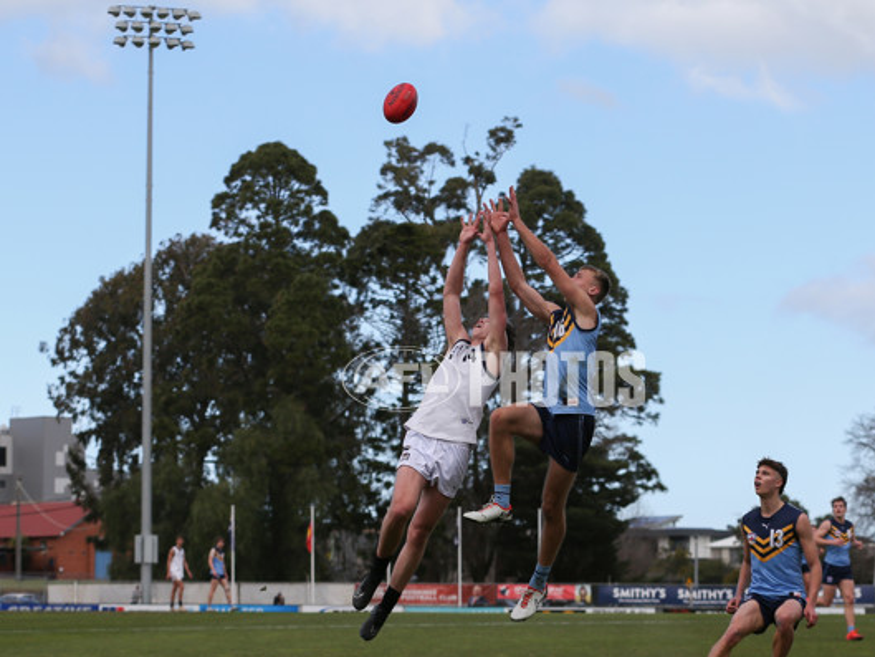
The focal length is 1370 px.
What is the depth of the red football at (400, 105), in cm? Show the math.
Edge pixels: (400, 83), (400, 124)
Real span ~ 29.6 cm
Span in the image = 124 - 83 = 41 px
Distance from the camera = focal length * real span / span in the image = 1370 * 29.6 / 41 = 989.1 cm
